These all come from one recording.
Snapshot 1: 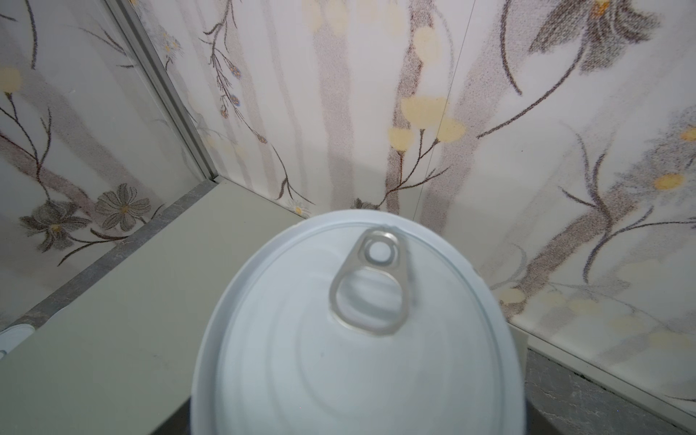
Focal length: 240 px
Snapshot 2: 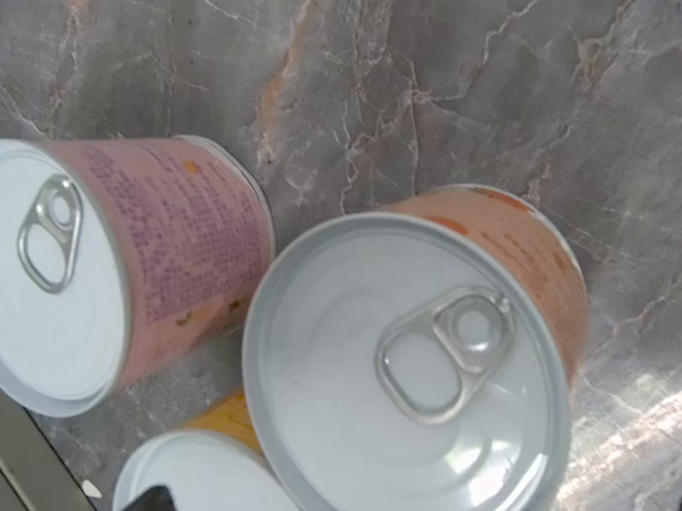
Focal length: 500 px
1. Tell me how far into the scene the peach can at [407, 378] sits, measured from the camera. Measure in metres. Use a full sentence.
The range from the camera to the peach can at [407, 378] is 0.117 metres.
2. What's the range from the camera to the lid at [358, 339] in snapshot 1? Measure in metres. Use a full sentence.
The distance between the lens and the lid at [358, 339] in snapshot 1 is 0.062 metres.
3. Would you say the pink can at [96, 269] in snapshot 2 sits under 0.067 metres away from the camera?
No
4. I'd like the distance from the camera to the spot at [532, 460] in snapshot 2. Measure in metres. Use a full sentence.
The spot at [532, 460] in snapshot 2 appears at a camera distance of 0.106 metres.
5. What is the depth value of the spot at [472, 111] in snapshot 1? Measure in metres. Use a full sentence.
In camera coordinates, the spot at [472, 111] in snapshot 1 has a depth of 0.297 metres.
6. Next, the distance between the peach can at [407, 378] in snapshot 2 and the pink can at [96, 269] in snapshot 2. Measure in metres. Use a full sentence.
Measured point to point, the peach can at [407, 378] in snapshot 2 and the pink can at [96, 269] in snapshot 2 are 0.095 metres apart.
